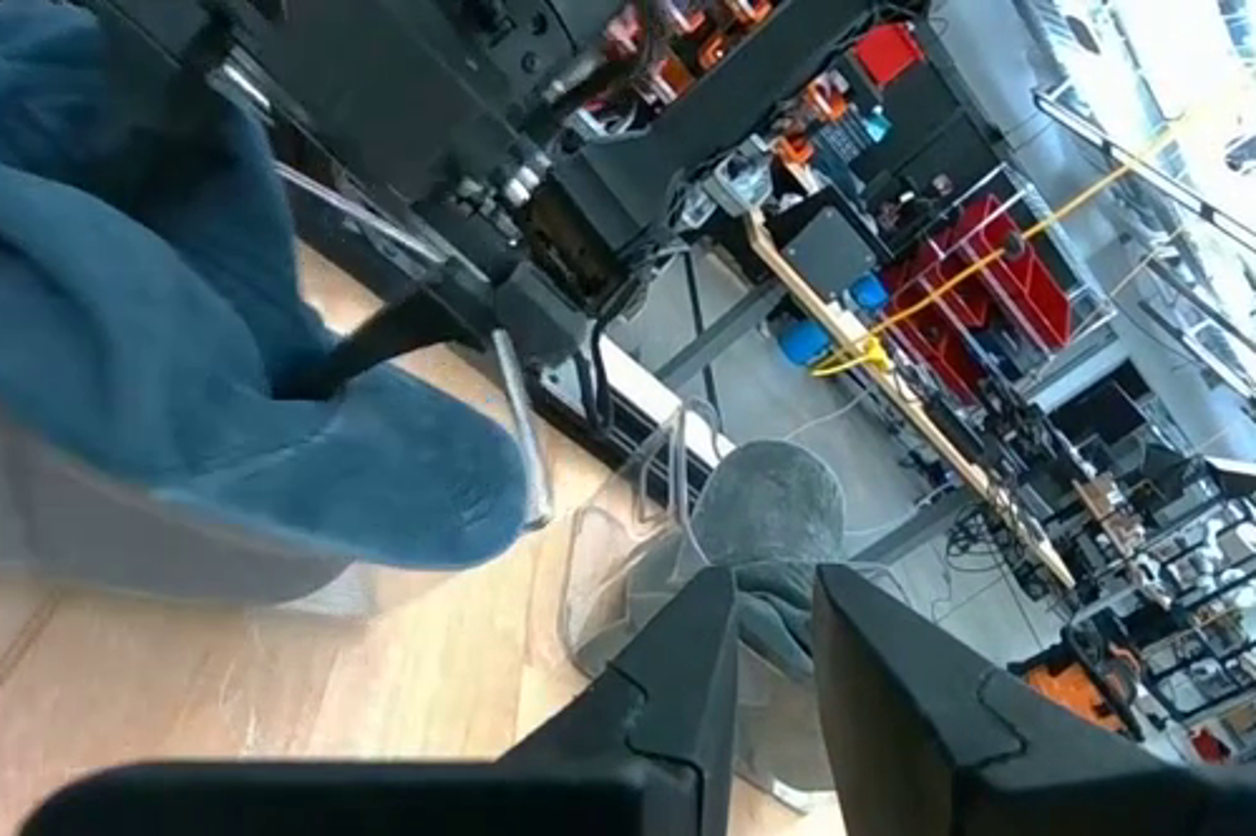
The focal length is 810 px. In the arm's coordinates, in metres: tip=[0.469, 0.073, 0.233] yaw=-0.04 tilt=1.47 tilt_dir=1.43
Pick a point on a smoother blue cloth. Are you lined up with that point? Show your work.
Smoother blue cloth: at (124, 323)
Where the gripper would land if lowered vertically: below the picture
Error right in the picture: about -0.114 m
Error up in the picture: about 0.115 m
Picture right, in the arm's axes = (cos(yaw), sin(yaw)) = (cos(-0.04), sin(-0.04)) = (0.999, -0.040)
Picture up, in the arm's axes = (-sin(yaw), cos(yaw)) = (0.040, 0.999)
Move = error right * picture right + error up * picture up = -0.114 * (0.999, -0.040) + 0.115 * (0.040, 0.999) = (-0.109, 0.119) m
Goal = tip + move = (0.469, 0.073) + (-0.109, 0.119) = (0.360, 0.192) m
Length of the move = sqrt((-0.109)^2 + 0.119^2) = 0.161 m
Lined up (within 0.02 m)? 0.161 >= 0.02, so no
